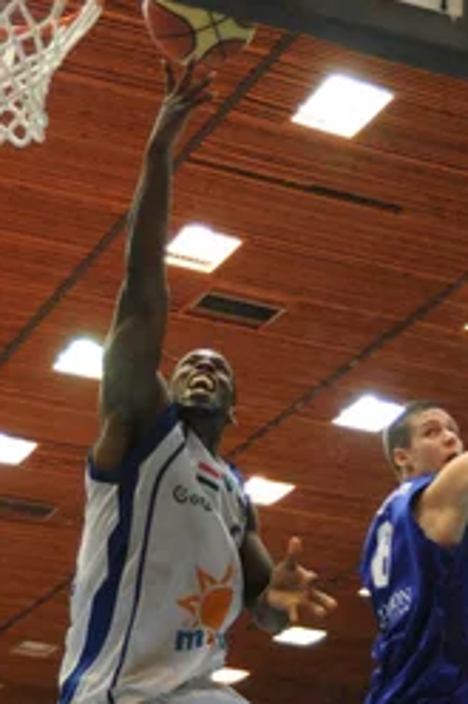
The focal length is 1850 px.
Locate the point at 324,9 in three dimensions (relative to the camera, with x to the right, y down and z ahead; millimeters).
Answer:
(234, -884, 4856)

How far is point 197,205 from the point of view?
1083cm

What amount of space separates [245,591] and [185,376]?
25.3 inches

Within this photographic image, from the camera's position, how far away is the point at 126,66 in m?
9.51

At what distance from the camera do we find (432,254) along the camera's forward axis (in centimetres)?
1129

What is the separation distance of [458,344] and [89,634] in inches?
320

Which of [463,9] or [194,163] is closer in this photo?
[463,9]

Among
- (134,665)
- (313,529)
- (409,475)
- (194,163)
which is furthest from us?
(313,529)

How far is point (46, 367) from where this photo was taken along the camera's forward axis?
12.8 m

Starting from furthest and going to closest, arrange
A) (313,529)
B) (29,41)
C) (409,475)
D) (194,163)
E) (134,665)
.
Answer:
(313,529) > (194,163) > (29,41) > (409,475) > (134,665)

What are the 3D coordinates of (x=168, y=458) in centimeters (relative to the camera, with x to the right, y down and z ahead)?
(-16, 26, 456)

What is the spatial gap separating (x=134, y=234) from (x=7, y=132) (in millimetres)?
2349

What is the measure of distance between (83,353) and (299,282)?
178 centimetres

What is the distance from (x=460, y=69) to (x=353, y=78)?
470cm

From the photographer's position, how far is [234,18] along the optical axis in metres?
4.82

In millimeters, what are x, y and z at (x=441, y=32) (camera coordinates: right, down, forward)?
(546, -840, 4951)

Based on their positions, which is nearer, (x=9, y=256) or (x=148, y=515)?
(x=148, y=515)

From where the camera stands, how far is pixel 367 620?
1796 cm

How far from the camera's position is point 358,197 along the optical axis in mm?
10652

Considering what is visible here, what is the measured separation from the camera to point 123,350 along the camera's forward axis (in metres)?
4.48

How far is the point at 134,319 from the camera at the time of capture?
4441 millimetres

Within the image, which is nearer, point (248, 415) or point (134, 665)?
point (134, 665)

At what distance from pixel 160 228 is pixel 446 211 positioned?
6544mm
